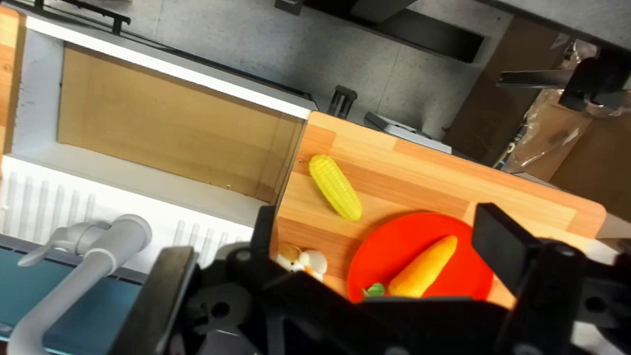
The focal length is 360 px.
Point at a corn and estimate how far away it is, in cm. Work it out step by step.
Position in the image: (335, 188)
Endpoints: (324, 196), (347, 179)
Apparent size = √((347 - 324)² + (196 - 179)²) = 29 px
Actual size ≈ 3.4 cm
Depth = focal length · actual size / apparent size = 360 · 3.4 / 29 = 42.2 cm
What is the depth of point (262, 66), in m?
0.956
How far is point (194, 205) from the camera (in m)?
0.458
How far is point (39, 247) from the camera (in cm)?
42.6
